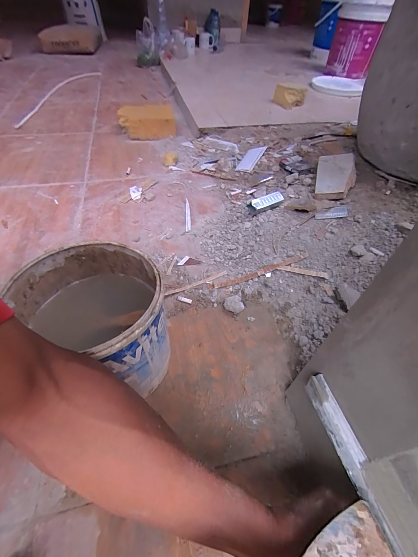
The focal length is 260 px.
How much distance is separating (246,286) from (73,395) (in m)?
0.389

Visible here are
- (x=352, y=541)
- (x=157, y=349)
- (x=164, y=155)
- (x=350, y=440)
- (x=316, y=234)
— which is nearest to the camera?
(x=352, y=541)

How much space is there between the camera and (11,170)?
32.31 inches

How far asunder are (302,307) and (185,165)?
0.622 m

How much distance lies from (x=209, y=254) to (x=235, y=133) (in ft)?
2.053

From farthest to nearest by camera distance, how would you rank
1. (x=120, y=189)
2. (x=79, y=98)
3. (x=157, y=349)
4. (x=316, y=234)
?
(x=79, y=98)
(x=120, y=189)
(x=316, y=234)
(x=157, y=349)

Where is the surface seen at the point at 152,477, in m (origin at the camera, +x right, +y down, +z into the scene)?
(-0.046, 0.164, 0.211)

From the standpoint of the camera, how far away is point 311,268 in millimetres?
533

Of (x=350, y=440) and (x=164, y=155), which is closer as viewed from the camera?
(x=350, y=440)

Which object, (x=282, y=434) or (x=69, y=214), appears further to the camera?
(x=69, y=214)

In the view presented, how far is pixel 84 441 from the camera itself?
204 mm

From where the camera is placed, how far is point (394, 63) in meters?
0.582

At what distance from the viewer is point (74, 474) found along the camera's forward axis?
0.664ft

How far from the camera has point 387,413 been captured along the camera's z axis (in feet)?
0.694

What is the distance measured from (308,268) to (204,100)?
88.1 cm

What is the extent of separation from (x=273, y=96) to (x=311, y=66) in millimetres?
746

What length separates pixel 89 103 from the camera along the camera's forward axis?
117.4cm

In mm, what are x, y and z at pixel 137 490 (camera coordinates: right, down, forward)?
(-58, 172, 207)

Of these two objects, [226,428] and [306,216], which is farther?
[306,216]

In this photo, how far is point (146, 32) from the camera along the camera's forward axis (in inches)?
58.31

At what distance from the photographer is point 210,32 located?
164.6 centimetres

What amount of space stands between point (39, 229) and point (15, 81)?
1.305 meters

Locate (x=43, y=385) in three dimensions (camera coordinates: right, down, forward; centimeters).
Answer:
(-13.0, 8.4, 20.1)
